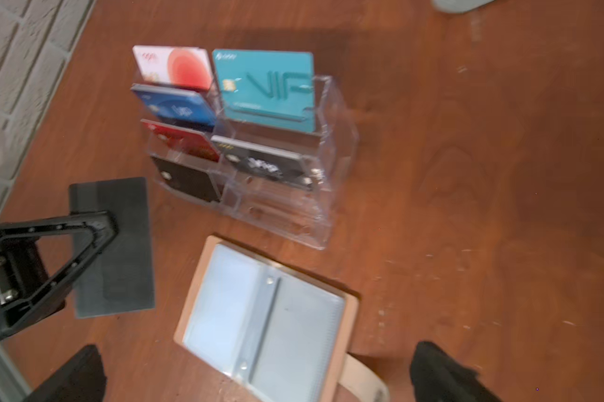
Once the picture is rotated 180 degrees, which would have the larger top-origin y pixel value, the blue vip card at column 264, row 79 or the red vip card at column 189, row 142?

The blue vip card

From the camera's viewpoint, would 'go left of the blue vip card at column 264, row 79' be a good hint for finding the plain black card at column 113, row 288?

Yes

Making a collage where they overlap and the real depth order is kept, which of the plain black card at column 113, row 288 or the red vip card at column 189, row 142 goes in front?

The plain black card

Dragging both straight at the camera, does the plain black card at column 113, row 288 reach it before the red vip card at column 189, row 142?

Yes

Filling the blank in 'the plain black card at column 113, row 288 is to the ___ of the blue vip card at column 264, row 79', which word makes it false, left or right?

Right

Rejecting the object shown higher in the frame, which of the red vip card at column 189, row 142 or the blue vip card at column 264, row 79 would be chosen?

The red vip card

